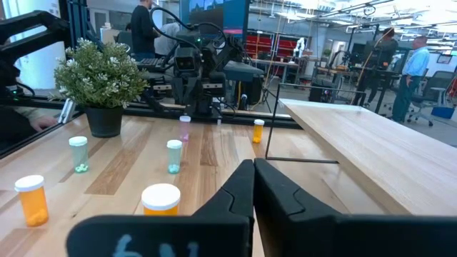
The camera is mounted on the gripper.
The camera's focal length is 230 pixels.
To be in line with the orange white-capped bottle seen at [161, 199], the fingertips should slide 93 mm to the left.
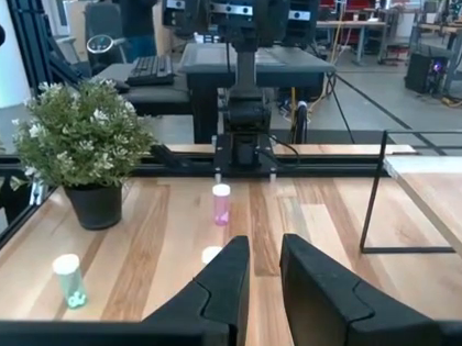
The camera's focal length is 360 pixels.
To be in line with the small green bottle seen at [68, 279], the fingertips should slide 192 mm to the left.
